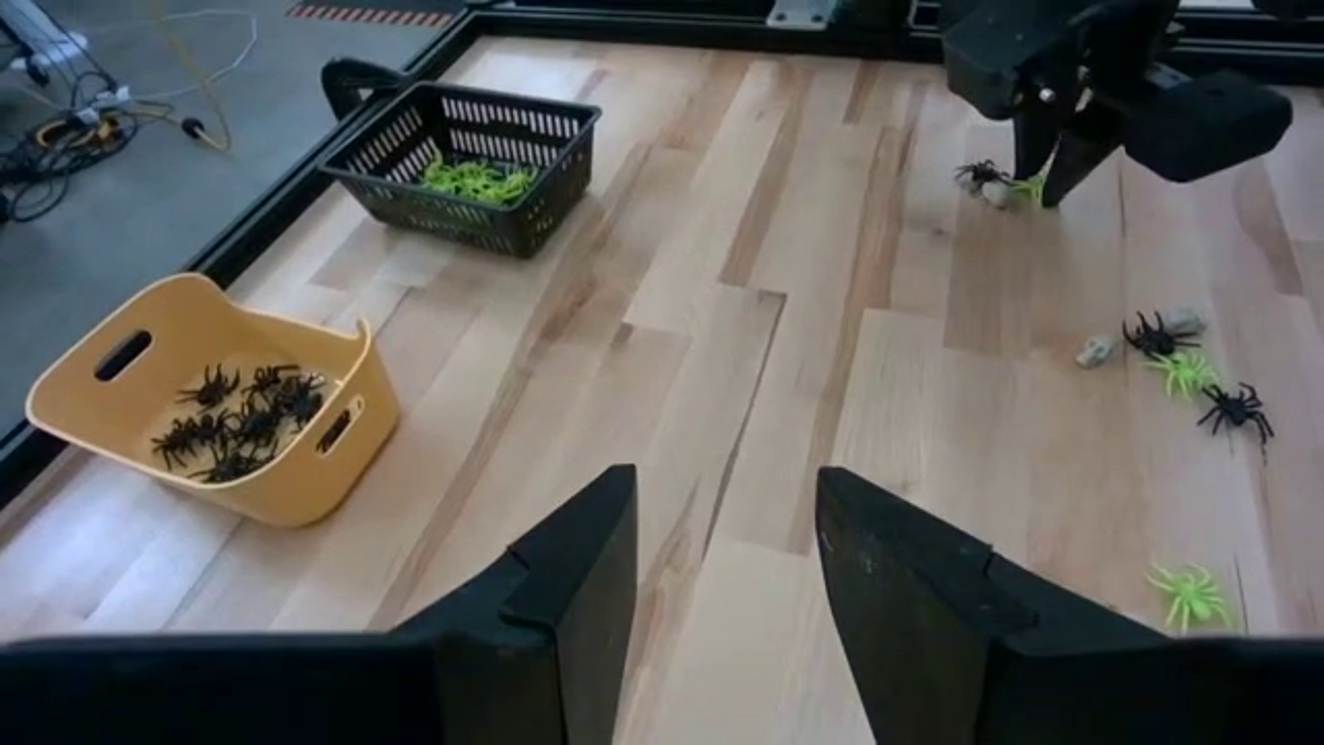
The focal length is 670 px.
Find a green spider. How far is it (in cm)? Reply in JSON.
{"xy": [1192, 588], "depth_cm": 26.5}
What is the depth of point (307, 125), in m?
2.236
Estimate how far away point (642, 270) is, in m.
0.413
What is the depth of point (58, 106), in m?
2.441
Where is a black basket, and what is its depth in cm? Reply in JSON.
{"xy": [458, 123], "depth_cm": 48.8}
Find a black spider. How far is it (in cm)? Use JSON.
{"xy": [1234, 410], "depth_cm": 30.9}
